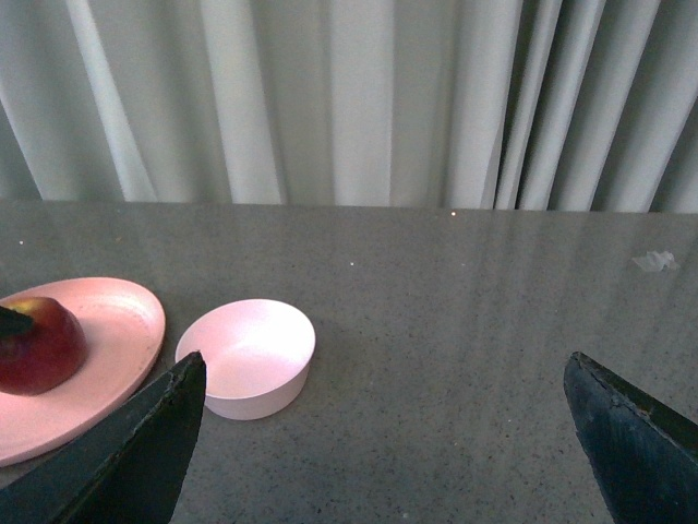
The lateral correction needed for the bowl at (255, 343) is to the left.
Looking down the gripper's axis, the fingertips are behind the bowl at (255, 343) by 27.2 cm.
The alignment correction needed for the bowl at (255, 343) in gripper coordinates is 10.5 cm left and 22.2 cm down.
